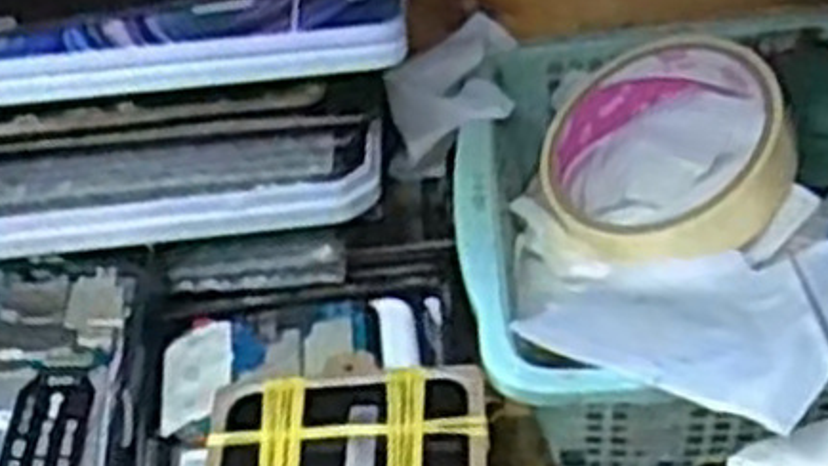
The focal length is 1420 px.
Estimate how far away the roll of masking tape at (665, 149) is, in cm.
50.7
